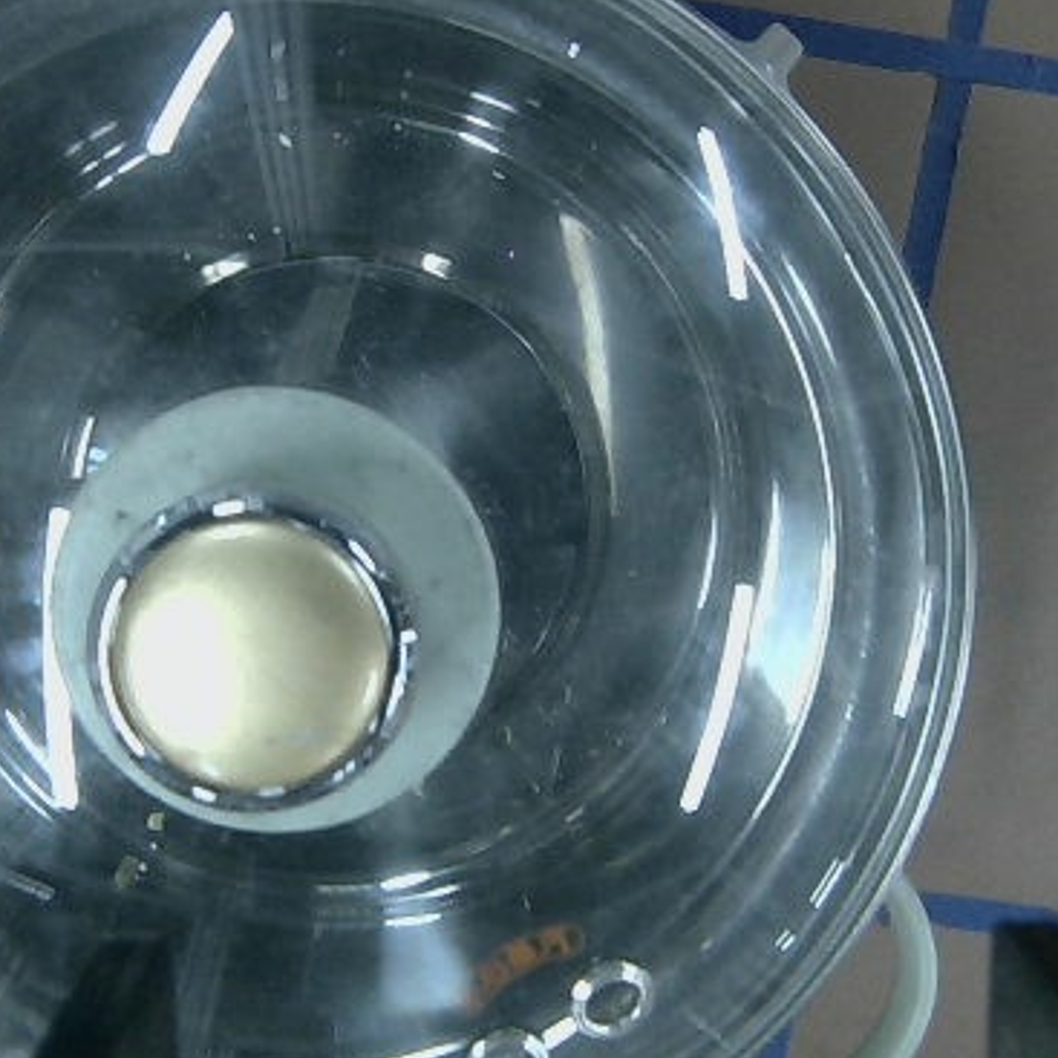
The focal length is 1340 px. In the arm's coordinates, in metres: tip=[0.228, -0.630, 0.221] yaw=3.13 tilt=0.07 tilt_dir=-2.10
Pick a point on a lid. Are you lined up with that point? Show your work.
Lid: pixel (289, 459)
Spot straight below the gripper: (503, 682)
Offset right in the image ≈ -0.037 m
Offset up in the image ≈ 0.060 m
Image right, in the arm's axes = (cos(yaw), sin(yaw)) = (cos(3.13), sin(3.13)) = (-1.000, 0.012)
Image up, in the arm's axes = (-sin(yaw), cos(yaw)) = (-0.012, -1.000)
Move = offset right × image right + offset up × image up = -0.037 × (-1.000, 0.012) + 0.060 × (-0.012, -1.000) = (0.036, -0.060) m
Goal = tip + move = (0.228, -0.630) + (0.036, -0.060) = (0.264, -0.690) m
Length of the move = √(0.036² + (-0.060)²) = 0.070 m
Lined up (within 0.02 m)? 0.070 ≥ 0.02, so no
